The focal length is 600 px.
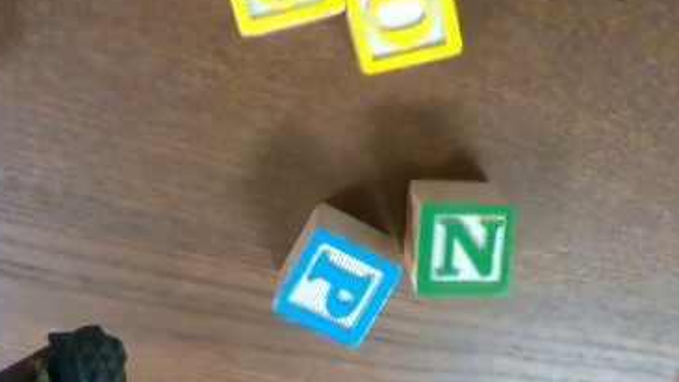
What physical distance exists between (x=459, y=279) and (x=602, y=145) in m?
0.076

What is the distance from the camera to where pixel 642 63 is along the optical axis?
20.2 centimetres

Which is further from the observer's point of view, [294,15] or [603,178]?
[603,178]

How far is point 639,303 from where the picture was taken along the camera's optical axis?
225 millimetres

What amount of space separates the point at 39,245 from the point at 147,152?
0.048 metres

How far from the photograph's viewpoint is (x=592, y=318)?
227mm

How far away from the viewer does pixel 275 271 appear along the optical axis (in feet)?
0.724

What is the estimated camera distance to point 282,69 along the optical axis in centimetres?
20.3

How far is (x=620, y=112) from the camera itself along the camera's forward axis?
8.14 inches

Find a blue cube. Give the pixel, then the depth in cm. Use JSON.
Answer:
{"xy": [336, 286], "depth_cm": 19.0}

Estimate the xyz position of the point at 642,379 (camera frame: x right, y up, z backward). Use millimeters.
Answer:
(122, -76, -233)

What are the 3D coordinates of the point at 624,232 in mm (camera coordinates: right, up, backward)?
(108, -16, -218)

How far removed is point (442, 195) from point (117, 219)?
0.110 m

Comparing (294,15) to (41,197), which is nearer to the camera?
(294,15)

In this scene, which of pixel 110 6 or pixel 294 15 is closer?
pixel 294 15

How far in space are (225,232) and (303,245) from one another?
0.035m

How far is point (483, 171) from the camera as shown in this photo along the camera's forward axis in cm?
21.2

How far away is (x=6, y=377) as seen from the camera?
8.0cm
